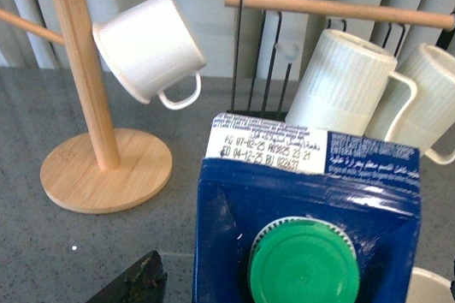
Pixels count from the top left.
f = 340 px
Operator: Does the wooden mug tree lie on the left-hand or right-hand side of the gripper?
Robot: The side of the gripper that the wooden mug tree is on is the left.
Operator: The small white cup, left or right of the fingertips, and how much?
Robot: In the left-right direction, the small white cup is displaced from the claw by 10.2 centimetres left.
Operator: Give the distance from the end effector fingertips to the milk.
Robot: The Euclidean distance from the gripper fingertips to the milk is 1.4 centimetres.
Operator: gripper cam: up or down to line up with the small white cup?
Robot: Aiming the end effector at the small white cup requires, in the camera image, a move up.
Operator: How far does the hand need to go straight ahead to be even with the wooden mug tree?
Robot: To be level with the wooden mug tree, the gripper must still advance 21.2 centimetres.
